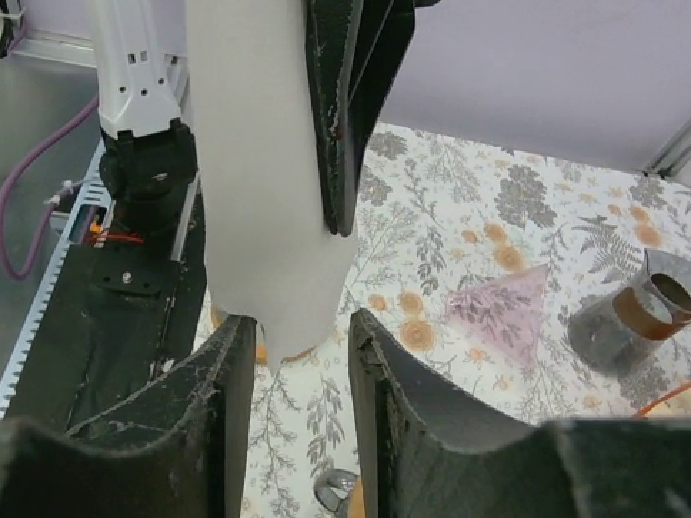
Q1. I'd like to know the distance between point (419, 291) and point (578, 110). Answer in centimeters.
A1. 44.7 cm

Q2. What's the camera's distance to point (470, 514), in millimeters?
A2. 53 mm

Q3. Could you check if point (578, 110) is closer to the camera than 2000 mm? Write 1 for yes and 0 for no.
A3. 1

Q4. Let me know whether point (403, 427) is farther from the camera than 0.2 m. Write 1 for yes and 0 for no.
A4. 0

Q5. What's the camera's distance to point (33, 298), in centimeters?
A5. 52.6 cm

